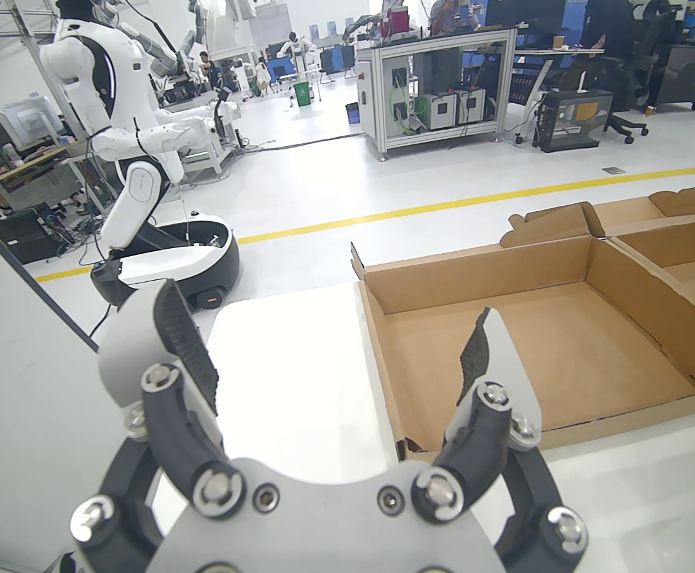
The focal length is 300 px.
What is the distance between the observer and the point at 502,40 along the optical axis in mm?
2396

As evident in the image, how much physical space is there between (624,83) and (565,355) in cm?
362.5

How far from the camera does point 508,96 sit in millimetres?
2751

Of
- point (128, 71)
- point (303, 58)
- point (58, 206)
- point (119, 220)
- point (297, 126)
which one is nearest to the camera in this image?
point (128, 71)

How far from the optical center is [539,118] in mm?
2663

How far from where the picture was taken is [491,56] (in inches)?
112.14

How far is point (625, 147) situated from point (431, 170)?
164.5cm

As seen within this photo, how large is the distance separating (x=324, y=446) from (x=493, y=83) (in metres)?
3.55

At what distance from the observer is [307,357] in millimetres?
388

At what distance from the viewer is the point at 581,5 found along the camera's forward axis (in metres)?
2.61

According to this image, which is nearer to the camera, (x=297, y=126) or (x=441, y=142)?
(x=441, y=142)

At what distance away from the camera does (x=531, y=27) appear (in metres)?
2.39

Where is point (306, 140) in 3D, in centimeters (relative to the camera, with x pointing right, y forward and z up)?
(-51.6, 373.7, 186.0)

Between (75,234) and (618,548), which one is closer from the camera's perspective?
(618,548)

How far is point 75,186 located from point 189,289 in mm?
3030

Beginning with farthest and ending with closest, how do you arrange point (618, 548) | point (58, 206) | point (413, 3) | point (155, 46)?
point (413, 3), point (58, 206), point (155, 46), point (618, 548)

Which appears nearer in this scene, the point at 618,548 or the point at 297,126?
the point at 618,548

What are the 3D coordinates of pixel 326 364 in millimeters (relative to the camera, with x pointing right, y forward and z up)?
(-27, 377, -101)

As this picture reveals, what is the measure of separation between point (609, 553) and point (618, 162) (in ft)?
9.95

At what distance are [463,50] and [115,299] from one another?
148.87 inches

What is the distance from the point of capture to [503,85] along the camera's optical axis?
2.67 m

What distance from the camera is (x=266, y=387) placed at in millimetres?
358

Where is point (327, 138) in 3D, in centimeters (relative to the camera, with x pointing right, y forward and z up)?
(-25.1, 365.7, 184.1)
